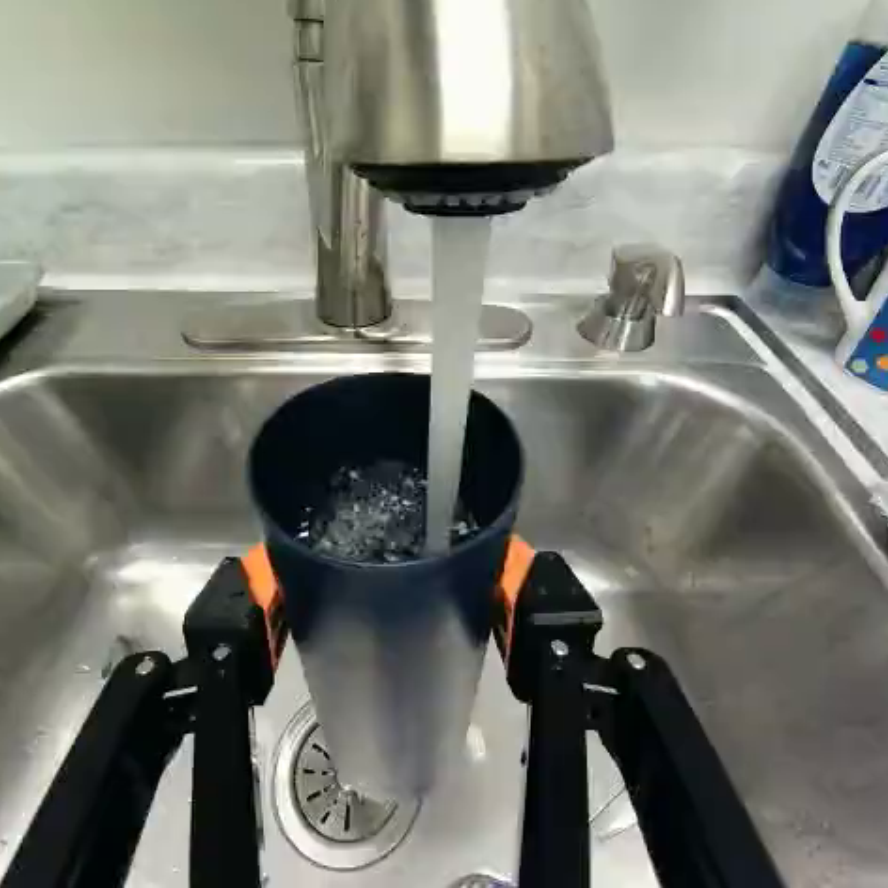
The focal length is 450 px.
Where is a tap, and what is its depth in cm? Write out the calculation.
Position in the image: (646, 285)
Edge pixels: (615, 349), (662, 249)
Apparent size = √((662 - 615)² + (349 - 249)²) = 110 px
Real size ≈ 7.1 cm
Distance from the camera = focal length · real size / apparent size = 450 · 7.1 / 110 = 29.0 cm
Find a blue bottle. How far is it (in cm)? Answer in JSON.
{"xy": [885, 108], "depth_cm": 25.2}
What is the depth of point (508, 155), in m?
0.067
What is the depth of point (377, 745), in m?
0.140
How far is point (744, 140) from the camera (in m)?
0.336
